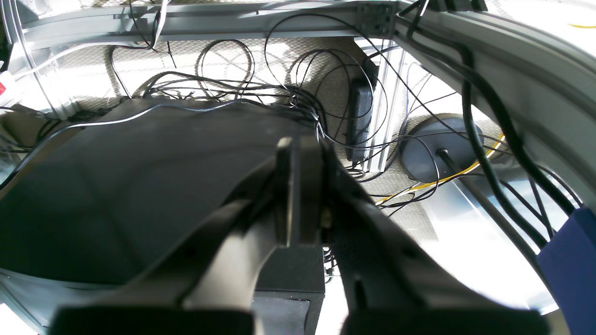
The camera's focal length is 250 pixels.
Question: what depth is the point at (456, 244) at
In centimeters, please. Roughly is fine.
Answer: Approx. 69 cm.

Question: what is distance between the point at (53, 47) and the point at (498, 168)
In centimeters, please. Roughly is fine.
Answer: Approx. 112 cm.

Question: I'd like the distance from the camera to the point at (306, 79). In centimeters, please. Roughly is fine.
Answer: Approx. 60 cm.

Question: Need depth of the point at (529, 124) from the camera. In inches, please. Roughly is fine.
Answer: Approx. 7 in.

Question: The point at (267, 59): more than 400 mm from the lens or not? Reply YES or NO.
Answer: YES.

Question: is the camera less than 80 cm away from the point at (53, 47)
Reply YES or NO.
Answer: YES.

